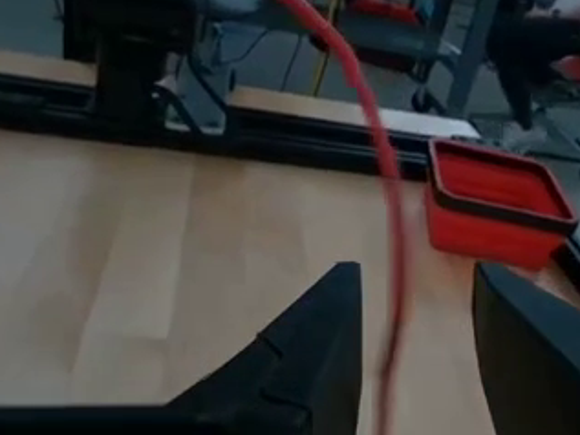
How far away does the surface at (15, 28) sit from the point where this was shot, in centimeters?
I'd estimate 266.7 centimeters.
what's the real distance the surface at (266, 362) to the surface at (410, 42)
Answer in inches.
Roughly 115.1 inches in a straight line.
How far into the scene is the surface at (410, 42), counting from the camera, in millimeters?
It's about 2797 millimeters away.
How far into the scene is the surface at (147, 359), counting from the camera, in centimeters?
Roughly 32.0 centimeters.
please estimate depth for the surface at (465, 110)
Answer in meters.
Somewhere near 2.603 meters.
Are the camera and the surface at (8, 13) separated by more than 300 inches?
No
